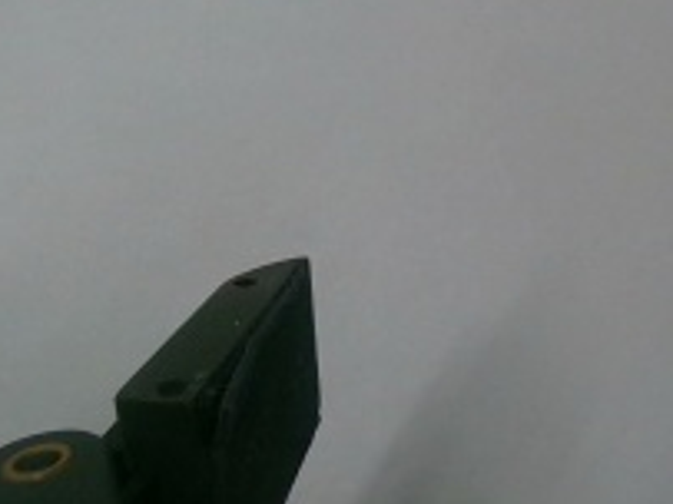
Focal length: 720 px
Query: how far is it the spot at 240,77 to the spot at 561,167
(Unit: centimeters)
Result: 8.6 centimeters
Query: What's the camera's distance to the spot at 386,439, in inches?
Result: 5.6 inches
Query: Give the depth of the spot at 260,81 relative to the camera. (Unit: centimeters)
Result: 19.7 centimeters
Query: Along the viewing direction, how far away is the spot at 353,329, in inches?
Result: 6.1 inches
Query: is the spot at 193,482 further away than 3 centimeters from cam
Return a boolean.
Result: true
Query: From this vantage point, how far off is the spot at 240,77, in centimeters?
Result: 19.8 centimeters
